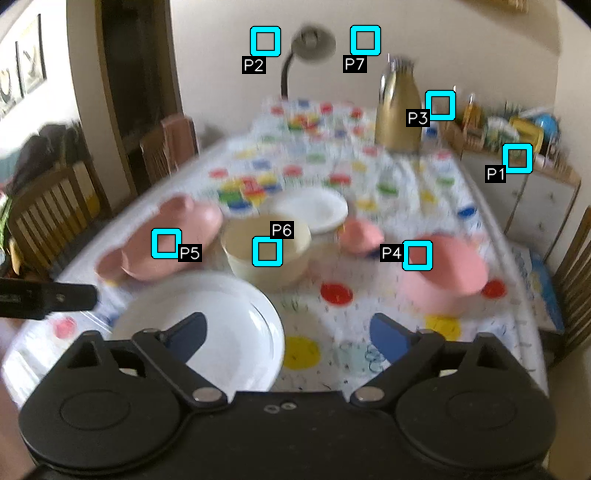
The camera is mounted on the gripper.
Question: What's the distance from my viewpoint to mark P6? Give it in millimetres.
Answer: 404 mm

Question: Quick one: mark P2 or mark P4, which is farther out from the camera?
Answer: Mark P2

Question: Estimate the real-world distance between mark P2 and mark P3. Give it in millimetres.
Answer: 797 mm

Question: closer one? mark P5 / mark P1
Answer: Mark P5

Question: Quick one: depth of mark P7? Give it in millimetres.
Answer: 843 mm

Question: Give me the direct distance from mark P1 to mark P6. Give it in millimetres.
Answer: 965 mm

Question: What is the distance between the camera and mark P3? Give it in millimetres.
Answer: 901 mm

